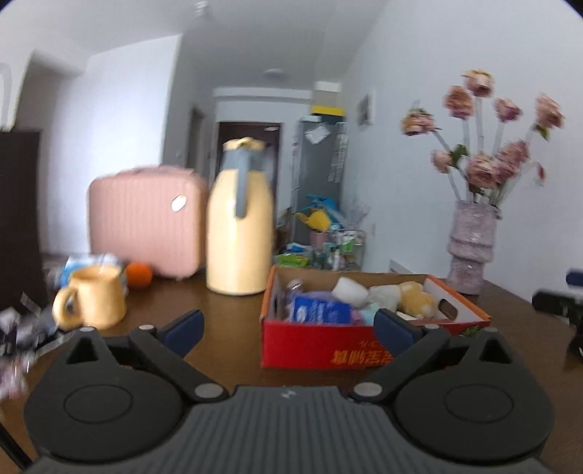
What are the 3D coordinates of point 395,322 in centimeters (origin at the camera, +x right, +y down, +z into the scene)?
(4.9, 3.6, 11.5)

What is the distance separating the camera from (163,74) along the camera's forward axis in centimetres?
223.9

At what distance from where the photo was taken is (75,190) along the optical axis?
2415mm

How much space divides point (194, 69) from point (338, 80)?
1.946m

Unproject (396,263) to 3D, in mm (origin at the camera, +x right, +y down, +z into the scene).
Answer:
(637, 112, 1546)

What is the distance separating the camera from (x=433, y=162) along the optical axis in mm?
635

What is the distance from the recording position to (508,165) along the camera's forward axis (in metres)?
0.439

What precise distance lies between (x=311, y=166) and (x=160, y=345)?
3.097m

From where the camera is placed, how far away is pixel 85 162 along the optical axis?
2.358 metres

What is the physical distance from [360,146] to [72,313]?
252.6 cm

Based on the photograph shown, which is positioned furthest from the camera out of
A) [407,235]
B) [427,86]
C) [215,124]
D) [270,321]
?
[215,124]

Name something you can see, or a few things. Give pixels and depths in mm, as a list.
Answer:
- pink case [144, 219]: 527 mm
- yellow thermos jug [239, 233]: 506 mm
- yellow mug [91, 295]: 317 mm

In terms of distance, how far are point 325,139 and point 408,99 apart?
165.8 centimetres

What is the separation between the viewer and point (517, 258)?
598 millimetres

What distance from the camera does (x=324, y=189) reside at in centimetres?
307.9

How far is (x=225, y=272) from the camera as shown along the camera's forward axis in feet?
1.710

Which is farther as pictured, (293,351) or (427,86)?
(427,86)

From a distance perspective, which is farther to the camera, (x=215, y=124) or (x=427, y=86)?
(x=215, y=124)
